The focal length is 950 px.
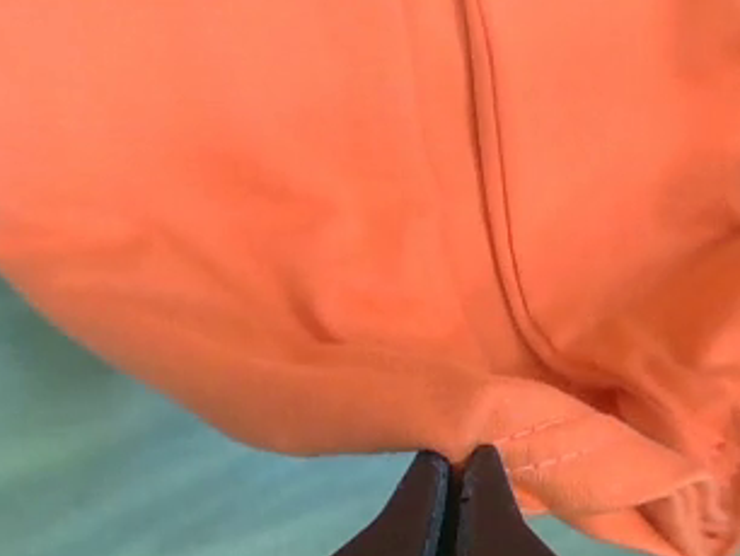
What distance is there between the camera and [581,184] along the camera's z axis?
24.8 centimetres

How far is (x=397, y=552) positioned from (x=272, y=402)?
0.261 feet

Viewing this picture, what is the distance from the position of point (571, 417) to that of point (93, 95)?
117 millimetres

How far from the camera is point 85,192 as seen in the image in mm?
202

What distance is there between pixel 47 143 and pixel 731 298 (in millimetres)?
151

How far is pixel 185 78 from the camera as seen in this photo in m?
0.21

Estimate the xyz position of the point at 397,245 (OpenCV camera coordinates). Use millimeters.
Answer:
(7, -8, 227)

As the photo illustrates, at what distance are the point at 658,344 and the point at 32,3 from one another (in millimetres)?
152

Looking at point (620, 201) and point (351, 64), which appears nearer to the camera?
point (351, 64)

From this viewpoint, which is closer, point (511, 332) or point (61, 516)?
point (61, 516)

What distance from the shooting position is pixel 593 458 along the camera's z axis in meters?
0.16

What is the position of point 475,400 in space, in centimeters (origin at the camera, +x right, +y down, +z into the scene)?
(1.7, 1.9, 15.0)

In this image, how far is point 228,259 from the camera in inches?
8.32

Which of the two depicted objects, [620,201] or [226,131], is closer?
[226,131]

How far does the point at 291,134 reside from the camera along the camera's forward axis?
219 mm

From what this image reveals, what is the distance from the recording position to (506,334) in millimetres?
240

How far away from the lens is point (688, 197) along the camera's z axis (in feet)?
0.84

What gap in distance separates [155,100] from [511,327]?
99 mm

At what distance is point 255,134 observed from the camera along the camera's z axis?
0.707ft

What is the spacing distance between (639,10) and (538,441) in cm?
14.7

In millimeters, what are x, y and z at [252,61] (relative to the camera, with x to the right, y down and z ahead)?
(-25, -47, 215)
